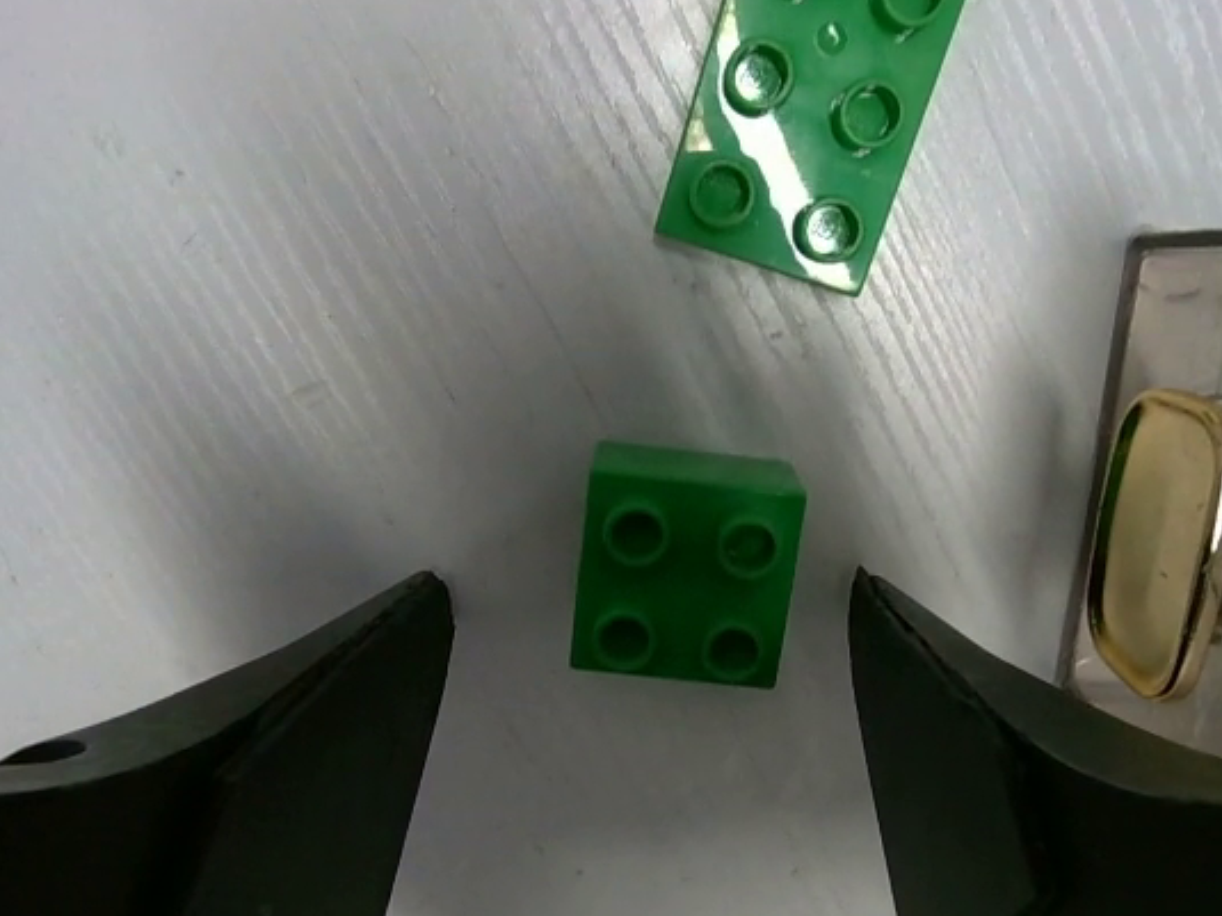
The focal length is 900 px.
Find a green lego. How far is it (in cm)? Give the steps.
Position in the image: (693, 535)
Opposite edges: (676, 677), (701, 453)
Size in pixels = sqrt((701 - 676)**2 + (677 - 453)**2) = 225 px
True size ~ 3.4 cm
Distance from the camera = focal length * true size / size in pixels = 900 * 3.4 / 225 = 13.6 cm
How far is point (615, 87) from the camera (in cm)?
13.0
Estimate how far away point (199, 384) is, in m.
0.140
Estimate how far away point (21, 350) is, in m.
0.138
